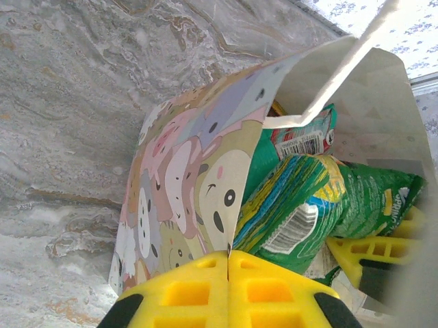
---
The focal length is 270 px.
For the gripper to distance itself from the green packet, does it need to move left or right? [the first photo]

left

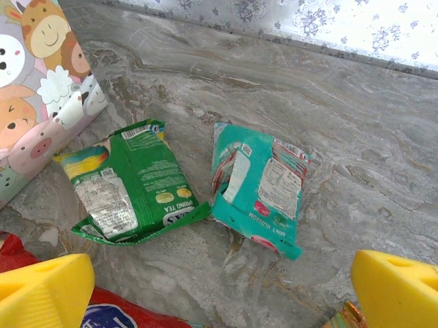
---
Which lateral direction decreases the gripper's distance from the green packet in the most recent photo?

left

